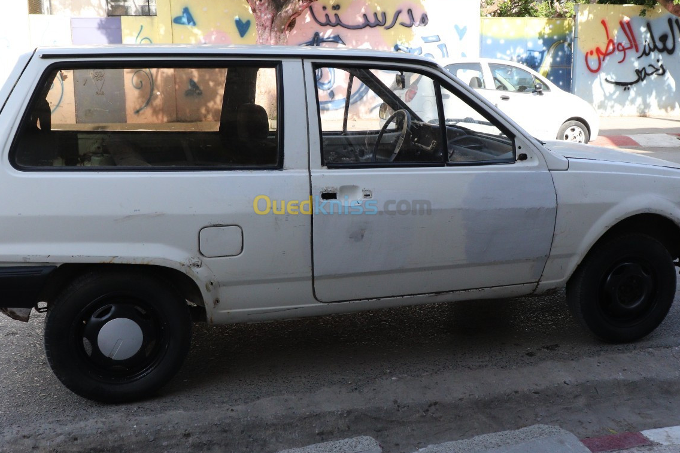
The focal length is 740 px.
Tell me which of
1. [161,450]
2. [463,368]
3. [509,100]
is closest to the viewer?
[161,450]

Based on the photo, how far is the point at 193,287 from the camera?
11.7 feet

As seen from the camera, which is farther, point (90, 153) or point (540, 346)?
point (540, 346)

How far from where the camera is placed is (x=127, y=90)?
337cm

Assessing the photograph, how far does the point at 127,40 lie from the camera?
17.2 meters

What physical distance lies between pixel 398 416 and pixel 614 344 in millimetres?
1538

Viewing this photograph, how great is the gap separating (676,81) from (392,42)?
859 centimetres

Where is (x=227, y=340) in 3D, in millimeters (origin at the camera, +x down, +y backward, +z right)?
(674, -4410, -669)

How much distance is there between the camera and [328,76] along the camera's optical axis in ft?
11.8

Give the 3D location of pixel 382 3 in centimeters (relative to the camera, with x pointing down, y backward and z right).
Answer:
(-562, -1847, 108)

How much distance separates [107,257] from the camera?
131 inches

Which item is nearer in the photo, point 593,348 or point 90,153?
point 90,153

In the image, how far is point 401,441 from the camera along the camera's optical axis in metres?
3.51

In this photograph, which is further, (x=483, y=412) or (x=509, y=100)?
(x=509, y=100)

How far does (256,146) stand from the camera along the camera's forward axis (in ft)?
11.6

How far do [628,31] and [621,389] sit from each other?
18.9 meters

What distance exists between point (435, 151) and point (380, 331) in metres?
1.33

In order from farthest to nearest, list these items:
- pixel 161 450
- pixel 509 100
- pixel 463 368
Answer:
pixel 509 100 → pixel 463 368 → pixel 161 450

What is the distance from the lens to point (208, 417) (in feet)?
11.4

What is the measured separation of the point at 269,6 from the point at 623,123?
32.0ft

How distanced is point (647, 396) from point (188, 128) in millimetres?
2745

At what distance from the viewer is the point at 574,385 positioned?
3.86m

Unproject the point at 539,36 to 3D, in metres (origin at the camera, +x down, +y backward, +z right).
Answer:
(-5.24, -20.18, 5.49)
